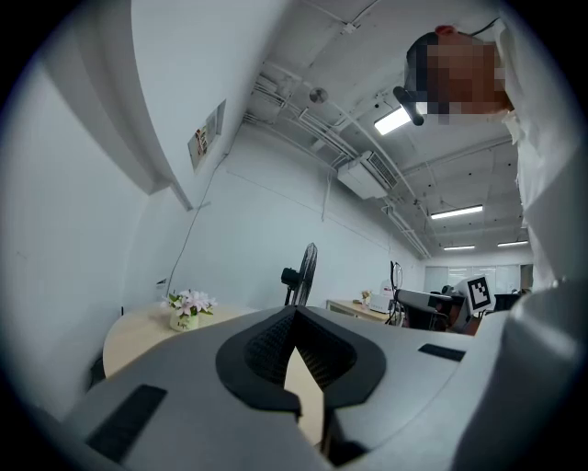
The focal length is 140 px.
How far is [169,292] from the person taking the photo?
105.4 cm

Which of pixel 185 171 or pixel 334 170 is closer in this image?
pixel 185 171

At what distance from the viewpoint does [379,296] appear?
1799mm

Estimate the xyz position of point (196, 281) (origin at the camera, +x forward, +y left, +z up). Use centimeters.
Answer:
(136.3, 111.1, -51.7)

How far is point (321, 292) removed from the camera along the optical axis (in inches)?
86.55

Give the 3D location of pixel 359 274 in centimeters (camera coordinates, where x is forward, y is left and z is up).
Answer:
(268.8, -139.4, -79.0)

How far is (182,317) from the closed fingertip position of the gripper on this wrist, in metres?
0.609

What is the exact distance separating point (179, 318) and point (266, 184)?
1826 mm

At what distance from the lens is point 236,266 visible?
1614 millimetres

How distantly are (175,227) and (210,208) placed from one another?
0.517 m

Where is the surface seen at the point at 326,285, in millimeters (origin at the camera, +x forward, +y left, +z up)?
(2264, -573, -834)

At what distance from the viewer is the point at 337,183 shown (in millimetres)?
2584

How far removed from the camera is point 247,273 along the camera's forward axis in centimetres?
167.1

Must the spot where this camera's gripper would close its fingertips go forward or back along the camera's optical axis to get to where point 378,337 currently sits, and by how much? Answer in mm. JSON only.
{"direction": "back", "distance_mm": 43}

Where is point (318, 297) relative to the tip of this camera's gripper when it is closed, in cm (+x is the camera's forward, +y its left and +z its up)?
(206.2, -41.1, -95.4)

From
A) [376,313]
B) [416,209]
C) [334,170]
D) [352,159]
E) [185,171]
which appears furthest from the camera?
[416,209]

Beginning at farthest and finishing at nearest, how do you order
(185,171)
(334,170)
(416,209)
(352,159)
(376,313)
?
(416,209)
(334,170)
(352,159)
(376,313)
(185,171)

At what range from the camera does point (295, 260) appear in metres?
2.007

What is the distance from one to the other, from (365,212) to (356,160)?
1.300 m

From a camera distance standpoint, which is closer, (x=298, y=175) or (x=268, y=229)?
(x=268, y=229)

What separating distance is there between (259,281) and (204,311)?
4.106 ft

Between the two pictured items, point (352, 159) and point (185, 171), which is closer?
point (185, 171)

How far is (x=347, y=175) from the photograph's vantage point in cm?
223.7

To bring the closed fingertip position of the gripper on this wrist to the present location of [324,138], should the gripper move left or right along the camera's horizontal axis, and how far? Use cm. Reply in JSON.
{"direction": "right", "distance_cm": 49.6}

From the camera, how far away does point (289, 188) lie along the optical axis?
206.4 cm

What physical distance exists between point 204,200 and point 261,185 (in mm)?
776

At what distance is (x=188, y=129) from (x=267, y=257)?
156.0 cm
